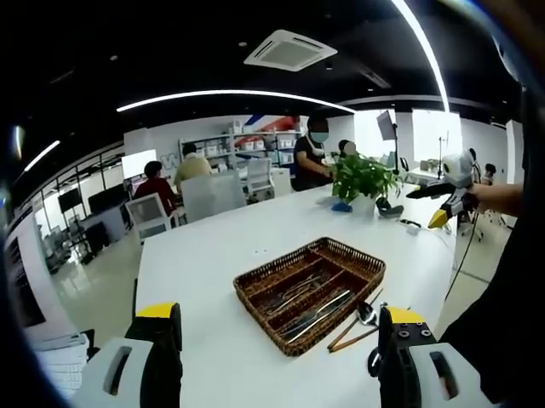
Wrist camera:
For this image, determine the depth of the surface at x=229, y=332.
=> The surface at x=229, y=332 sits about 336 mm away.
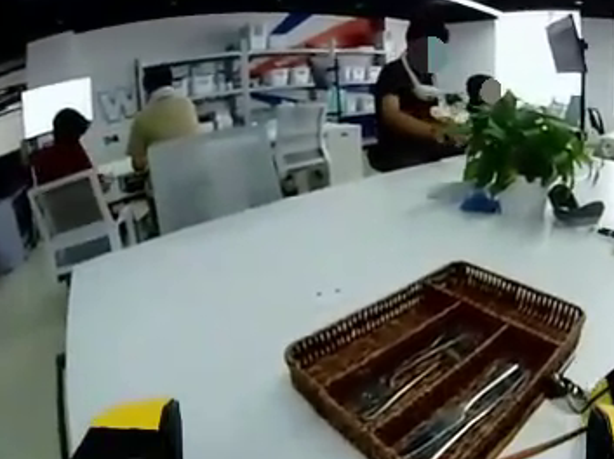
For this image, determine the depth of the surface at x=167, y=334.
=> The surface at x=167, y=334 sits about 588 mm away.
